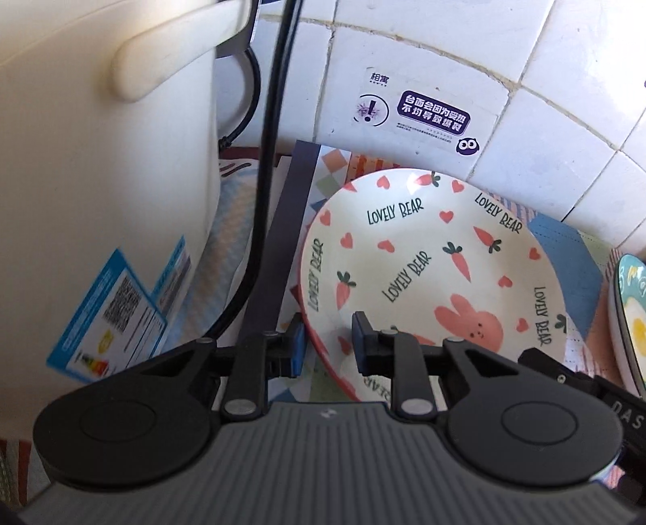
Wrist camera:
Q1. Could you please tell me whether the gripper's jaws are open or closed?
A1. The gripper's jaws are open, with a gap between the two fingers.

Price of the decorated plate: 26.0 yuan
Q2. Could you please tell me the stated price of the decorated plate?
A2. 26.0 yuan

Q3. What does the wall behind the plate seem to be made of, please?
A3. The wall seems to be made of glazed white ceramic tiles.

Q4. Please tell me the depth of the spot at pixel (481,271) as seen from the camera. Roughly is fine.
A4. About 21 centimeters.

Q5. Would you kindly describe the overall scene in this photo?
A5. A dark gripper reaches over a counter with a colourful patterned covering, where a round cream plate decorated with hearts, carrots and a pink rabbit lies. A white appliance-like object with a blue-edged label stands on the left, and part of another dish shows at the right edge. Behind them is a white tiled wall with a sticker on it.

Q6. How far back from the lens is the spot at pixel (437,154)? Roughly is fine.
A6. About 25 centimeters.

